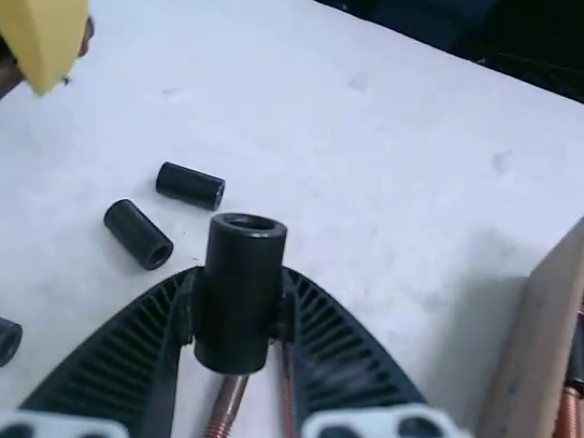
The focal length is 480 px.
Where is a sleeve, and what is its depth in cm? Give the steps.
Pixel: (242, 243)
Edge pixels: (228, 373), (246, 214)
Apparent size = √((246 − 228)² + (373 − 214)²) = 160 px
True size ≈ 4.2 cm
Depth = focal length × true size ÷ apparent size = 480 × 4.2 ÷ 160 = 12.6 cm
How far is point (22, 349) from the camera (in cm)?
19.7
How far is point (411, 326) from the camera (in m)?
0.230
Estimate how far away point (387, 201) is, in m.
0.281
